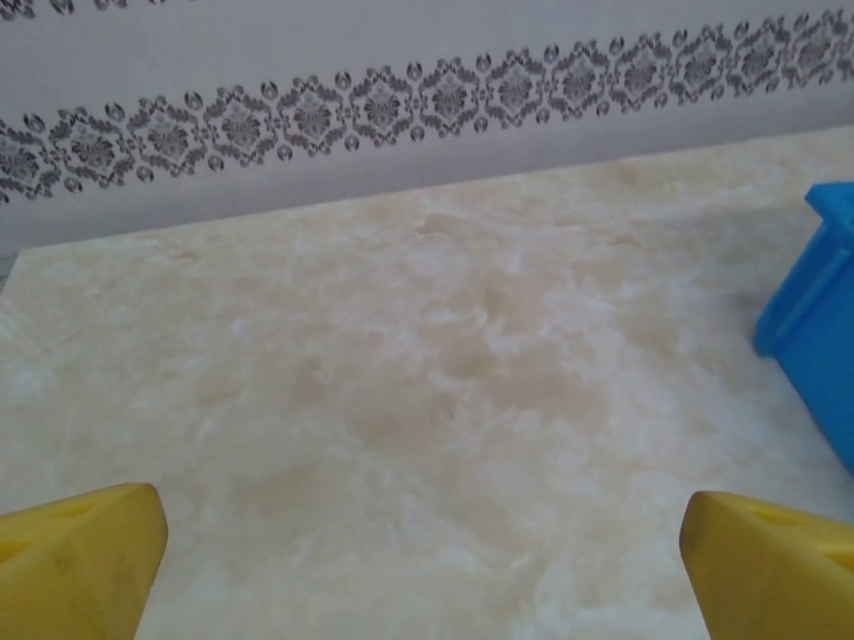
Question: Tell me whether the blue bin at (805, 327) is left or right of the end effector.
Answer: Easy: right.

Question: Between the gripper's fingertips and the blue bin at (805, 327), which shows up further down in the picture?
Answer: In the picture, the gripper's fingertips appear further down.

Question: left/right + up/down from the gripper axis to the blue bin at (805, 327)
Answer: Go 23.5 centimetres to the right and 6.9 centimetres down.

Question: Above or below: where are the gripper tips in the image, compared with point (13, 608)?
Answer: In the image, the gripper tips are above point (13, 608).

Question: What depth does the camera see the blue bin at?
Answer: The depth is 31.8 centimetres.

